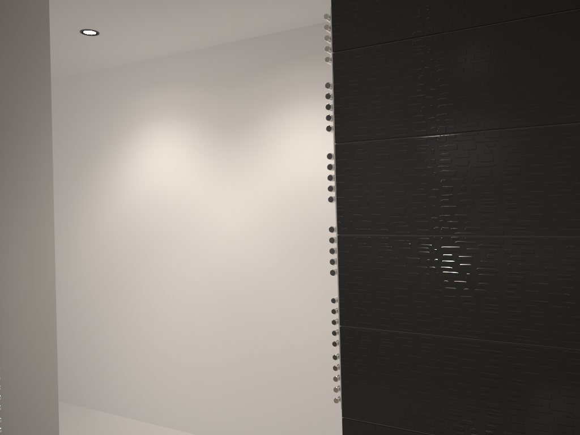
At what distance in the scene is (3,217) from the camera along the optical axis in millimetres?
1812

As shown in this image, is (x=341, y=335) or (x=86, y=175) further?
(x=86, y=175)

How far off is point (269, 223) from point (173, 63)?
1294 millimetres

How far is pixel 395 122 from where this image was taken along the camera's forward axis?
145cm

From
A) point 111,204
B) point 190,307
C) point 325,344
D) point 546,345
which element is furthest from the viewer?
point 111,204

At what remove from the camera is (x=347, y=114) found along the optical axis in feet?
4.99

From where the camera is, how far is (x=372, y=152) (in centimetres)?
149

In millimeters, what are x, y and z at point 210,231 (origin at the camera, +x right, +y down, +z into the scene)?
(-510, 196, 3243)

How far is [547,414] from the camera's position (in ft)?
4.17

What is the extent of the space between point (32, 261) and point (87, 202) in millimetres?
1970

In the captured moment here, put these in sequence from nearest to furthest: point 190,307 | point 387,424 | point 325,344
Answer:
point 387,424, point 325,344, point 190,307

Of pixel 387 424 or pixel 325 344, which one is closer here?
pixel 387 424

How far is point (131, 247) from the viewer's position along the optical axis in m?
3.57

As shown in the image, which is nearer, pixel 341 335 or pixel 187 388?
pixel 341 335

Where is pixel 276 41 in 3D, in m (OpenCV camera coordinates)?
(-0.08, -0.96, 3.00)

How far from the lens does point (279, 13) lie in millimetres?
2707

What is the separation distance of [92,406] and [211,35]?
2.84m

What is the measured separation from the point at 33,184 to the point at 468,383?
1.66 meters

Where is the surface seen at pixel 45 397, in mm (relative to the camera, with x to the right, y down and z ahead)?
(-948, 762, 1942)

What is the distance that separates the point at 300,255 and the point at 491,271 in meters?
1.68

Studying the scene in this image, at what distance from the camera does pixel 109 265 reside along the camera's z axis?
3.68 metres

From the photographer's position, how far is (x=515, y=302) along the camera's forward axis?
1.31 meters

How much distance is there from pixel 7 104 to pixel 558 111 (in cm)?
181
